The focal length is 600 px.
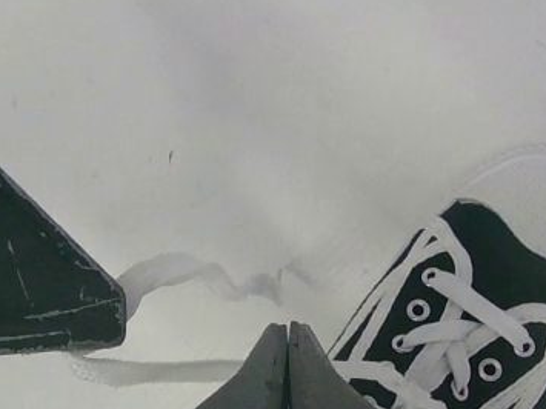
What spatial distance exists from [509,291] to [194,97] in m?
0.215

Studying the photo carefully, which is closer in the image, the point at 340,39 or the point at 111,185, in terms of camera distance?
the point at 340,39

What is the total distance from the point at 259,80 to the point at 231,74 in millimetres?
19

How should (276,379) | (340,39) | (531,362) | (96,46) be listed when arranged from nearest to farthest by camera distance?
(276,379)
(531,362)
(340,39)
(96,46)

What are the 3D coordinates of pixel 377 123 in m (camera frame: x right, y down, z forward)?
(0.055, -0.041, 0.316)

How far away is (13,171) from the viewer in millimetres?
393

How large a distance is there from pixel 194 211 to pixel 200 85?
3.06 inches

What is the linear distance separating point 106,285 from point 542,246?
6.97 inches

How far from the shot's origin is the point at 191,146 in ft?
1.153

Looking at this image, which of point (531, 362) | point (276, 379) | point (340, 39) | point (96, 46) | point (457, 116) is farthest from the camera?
point (96, 46)

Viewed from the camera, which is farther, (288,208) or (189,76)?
(189,76)

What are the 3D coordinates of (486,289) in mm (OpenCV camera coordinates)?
(83, 33, 228)

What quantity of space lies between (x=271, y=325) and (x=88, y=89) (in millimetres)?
296

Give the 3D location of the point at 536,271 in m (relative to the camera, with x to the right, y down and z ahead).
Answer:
(0.103, 0.026, 0.229)

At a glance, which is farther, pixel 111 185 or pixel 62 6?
pixel 62 6

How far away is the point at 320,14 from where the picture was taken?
349mm

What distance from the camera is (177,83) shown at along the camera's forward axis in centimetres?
36.9

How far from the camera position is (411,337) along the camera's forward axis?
0.217m

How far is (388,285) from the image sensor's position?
0.782ft

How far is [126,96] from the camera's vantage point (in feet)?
1.246

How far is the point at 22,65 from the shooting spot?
0.419 metres

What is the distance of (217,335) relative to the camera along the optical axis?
30.9 cm

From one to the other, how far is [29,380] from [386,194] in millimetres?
228
